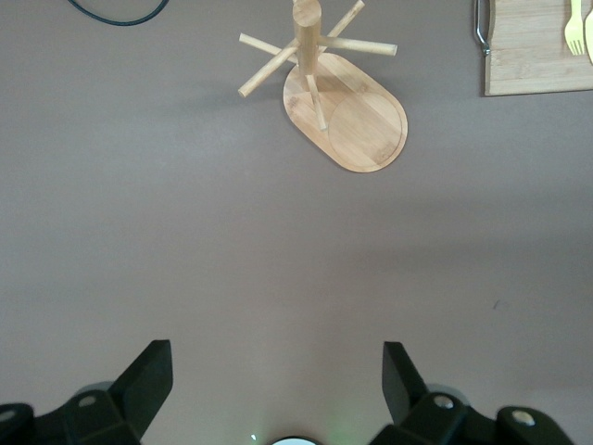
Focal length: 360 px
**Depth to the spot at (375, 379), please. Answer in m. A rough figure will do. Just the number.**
0.66

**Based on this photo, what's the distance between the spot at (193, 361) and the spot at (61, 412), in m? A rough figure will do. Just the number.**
0.61

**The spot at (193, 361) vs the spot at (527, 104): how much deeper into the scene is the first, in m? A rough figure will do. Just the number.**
0.09

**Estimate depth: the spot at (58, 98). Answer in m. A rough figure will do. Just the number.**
0.59

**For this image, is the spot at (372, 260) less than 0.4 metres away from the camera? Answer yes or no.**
No.

